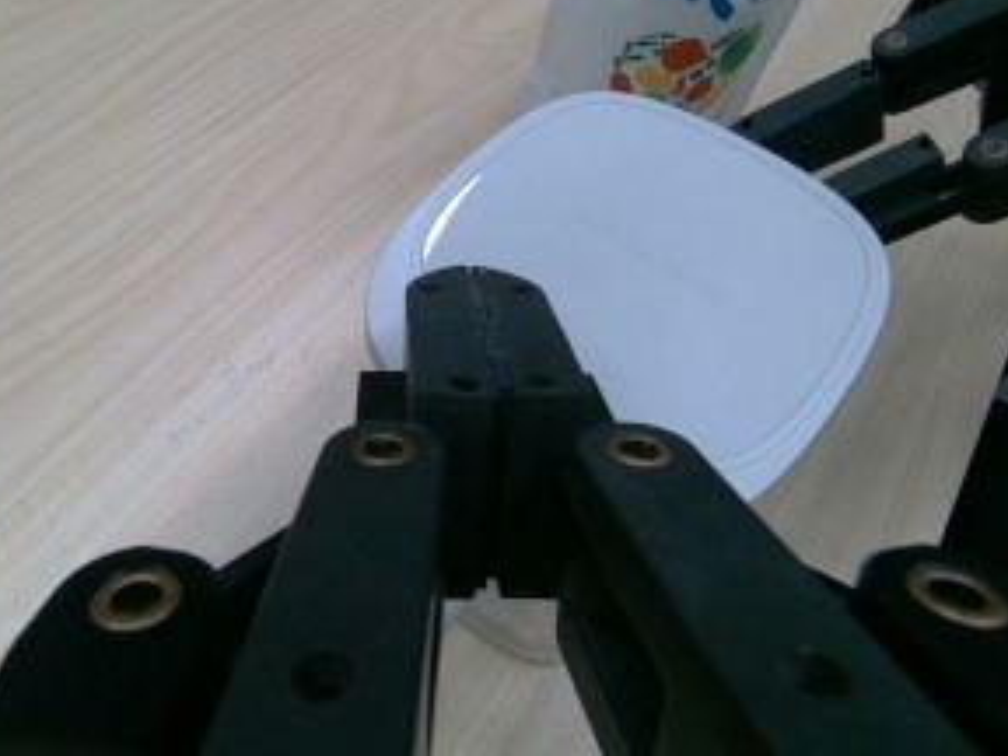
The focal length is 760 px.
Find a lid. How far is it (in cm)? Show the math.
Position in the image: (701, 257)
Opposite edges: (426, 201), (862, 356)
Span in pixels = sqrt((862 - 426)^2 + (356 - 201)^2) = 463 px
Real span ≈ 7.3 cm
Depth = focal length * real span / span in pixels = 760 * 7.3 / 463 = 12.0 cm
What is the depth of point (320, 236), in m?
0.283
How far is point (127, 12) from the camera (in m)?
0.357
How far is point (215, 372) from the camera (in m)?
0.246
